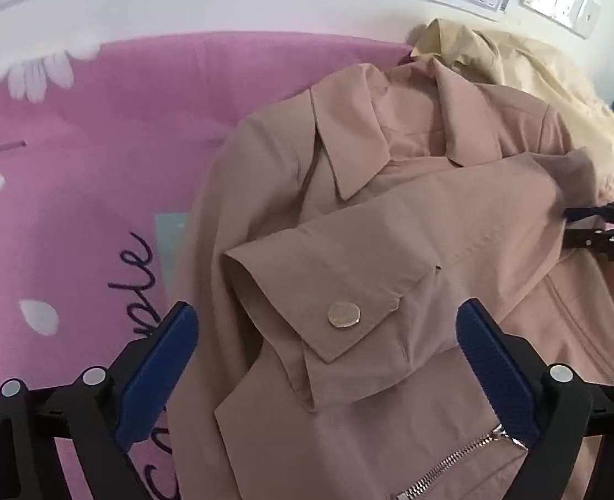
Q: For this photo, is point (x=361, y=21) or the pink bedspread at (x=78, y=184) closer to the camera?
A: the pink bedspread at (x=78, y=184)
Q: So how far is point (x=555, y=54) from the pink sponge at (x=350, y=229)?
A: no pink sponge visible
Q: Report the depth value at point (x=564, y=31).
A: 15.1 inches
